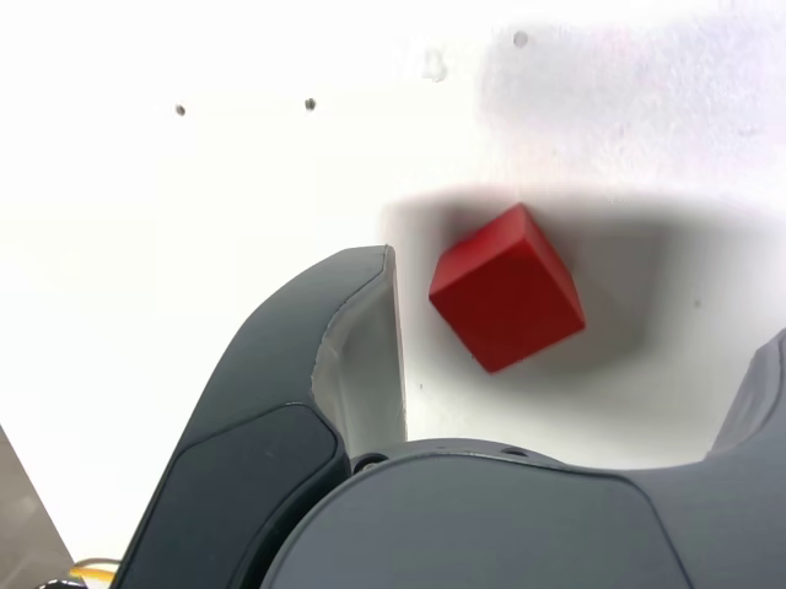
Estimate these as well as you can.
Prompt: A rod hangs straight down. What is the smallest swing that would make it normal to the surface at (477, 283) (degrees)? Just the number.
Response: 1

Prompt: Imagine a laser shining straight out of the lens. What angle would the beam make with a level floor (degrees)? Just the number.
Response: 60

